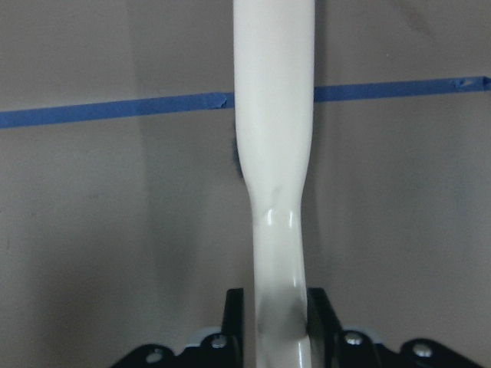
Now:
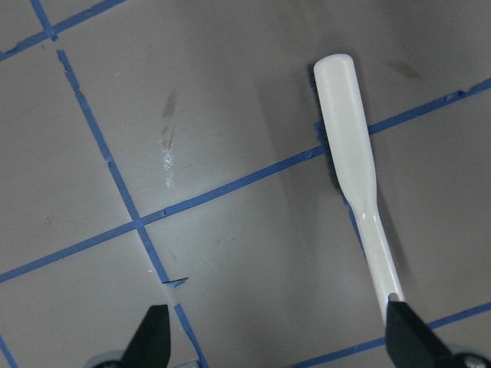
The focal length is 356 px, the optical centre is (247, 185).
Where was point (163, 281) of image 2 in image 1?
out of view
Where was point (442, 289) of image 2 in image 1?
out of view
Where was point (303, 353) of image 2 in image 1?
out of view
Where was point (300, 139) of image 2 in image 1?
[202, 70]
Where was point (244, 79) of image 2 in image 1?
out of view
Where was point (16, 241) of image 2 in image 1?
out of view
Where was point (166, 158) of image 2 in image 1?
out of view
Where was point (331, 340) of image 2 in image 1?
out of view
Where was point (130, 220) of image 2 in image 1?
out of view
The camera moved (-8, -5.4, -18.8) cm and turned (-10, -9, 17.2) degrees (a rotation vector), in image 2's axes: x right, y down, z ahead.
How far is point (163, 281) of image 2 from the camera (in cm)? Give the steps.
Match in image 1: out of view, so can't triangulate
Estimated depth: about 43.7 cm
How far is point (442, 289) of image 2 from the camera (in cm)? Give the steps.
Match in image 1: out of view, so can't triangulate
Estimated depth: about 41.8 cm
